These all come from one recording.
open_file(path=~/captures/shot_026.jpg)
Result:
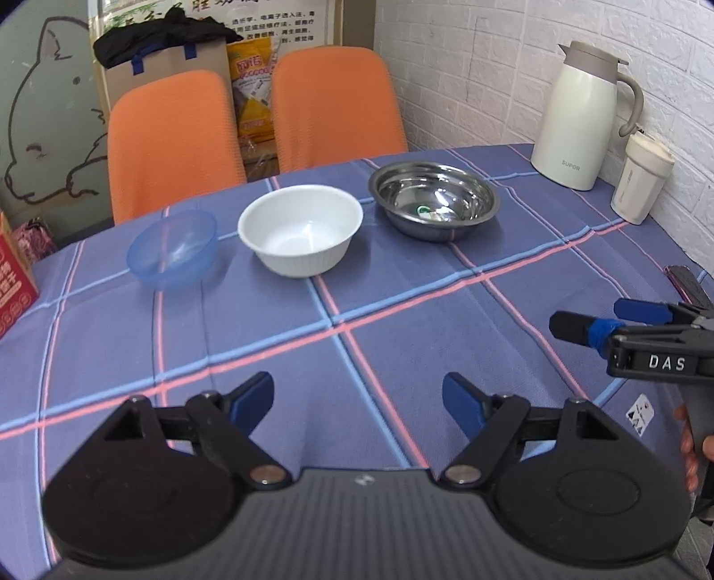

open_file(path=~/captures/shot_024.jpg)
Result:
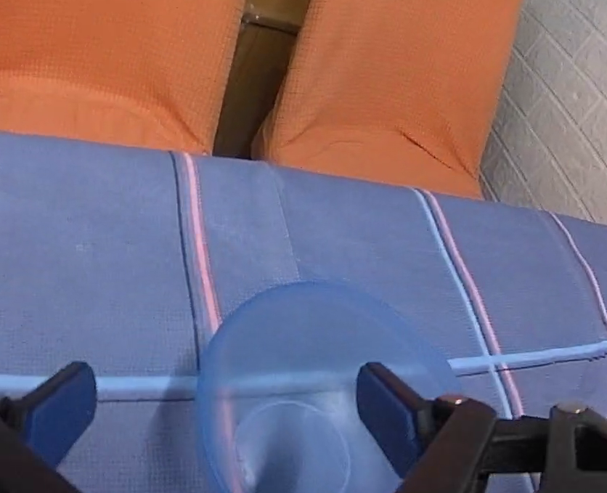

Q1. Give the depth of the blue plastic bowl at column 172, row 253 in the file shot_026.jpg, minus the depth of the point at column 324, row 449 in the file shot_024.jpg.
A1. 12 centimetres

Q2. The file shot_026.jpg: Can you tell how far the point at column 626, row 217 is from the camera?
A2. Approx. 41 centimetres

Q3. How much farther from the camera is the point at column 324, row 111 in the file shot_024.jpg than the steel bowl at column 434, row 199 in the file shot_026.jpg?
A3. 37 centimetres

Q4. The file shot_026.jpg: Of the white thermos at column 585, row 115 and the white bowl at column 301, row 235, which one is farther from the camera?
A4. The white thermos

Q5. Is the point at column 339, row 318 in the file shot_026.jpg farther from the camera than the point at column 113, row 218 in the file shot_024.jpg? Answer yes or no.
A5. Yes

